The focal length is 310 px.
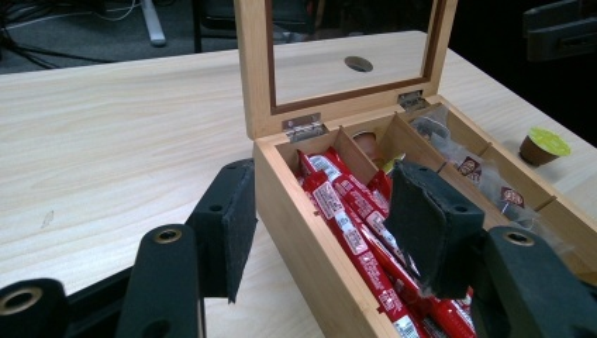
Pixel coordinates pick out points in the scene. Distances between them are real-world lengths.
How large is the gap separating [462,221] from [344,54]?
0.23 m

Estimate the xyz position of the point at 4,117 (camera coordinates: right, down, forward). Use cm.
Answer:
(-29.5, -5.2, 30.5)

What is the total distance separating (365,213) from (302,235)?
0.05 m

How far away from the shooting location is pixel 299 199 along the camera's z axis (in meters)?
0.21

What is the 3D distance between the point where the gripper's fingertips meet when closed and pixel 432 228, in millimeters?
44

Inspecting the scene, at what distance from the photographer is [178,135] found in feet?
1.09

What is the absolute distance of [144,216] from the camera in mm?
263

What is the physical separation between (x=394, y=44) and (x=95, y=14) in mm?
1923

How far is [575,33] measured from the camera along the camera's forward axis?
221 mm

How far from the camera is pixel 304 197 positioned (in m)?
0.21

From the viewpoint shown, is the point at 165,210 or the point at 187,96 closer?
the point at 165,210

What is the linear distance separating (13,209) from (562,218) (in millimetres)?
459

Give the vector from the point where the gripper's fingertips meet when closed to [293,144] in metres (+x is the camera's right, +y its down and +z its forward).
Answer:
(-0.014, -0.028, 0.140)

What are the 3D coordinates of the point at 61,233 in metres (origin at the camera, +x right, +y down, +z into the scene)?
(-0.188, 0.051, 0.240)

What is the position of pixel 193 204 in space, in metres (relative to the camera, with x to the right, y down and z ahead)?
(-0.096, 0.033, 0.279)

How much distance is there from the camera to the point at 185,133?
0.34 metres

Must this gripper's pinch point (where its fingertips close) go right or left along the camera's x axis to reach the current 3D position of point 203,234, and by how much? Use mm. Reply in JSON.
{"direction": "left", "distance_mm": 33}

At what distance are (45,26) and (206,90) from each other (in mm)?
1674

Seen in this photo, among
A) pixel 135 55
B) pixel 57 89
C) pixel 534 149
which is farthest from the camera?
pixel 135 55

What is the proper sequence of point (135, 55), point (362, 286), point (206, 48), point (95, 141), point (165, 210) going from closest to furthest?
point (362, 286) → point (165, 210) → point (95, 141) → point (135, 55) → point (206, 48)

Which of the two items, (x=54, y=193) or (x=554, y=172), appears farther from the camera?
(x=554, y=172)

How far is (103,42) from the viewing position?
1.48 m

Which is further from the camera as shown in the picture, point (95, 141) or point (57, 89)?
point (57, 89)

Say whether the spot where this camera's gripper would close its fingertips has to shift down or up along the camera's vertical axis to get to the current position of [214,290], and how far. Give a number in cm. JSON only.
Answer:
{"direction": "down", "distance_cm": 2.4}

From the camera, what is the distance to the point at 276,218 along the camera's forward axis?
24.8 cm

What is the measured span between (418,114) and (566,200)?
0.486 feet

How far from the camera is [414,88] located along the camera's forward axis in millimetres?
320
